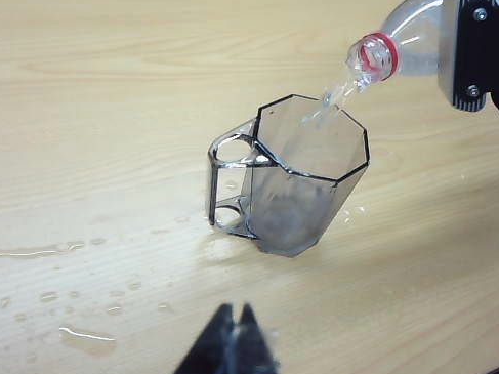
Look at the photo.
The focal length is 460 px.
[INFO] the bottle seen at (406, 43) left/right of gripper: right
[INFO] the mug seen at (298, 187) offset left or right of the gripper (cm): right 1.8
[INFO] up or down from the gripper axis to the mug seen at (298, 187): down
